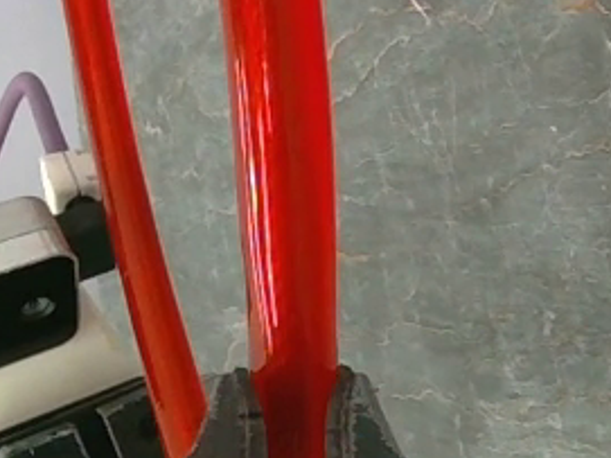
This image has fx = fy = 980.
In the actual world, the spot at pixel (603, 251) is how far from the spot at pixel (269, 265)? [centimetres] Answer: Roughly 24.5cm in a straight line.
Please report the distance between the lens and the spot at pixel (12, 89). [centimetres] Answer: Its depth is about 76.9cm.
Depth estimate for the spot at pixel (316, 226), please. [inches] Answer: About 4.8in from the camera.
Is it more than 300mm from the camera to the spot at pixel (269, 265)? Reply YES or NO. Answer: NO
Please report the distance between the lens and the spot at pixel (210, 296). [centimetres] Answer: Around 60.3cm.
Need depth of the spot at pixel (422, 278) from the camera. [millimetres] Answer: The camera is 427mm from the spot at pixel (422, 278).
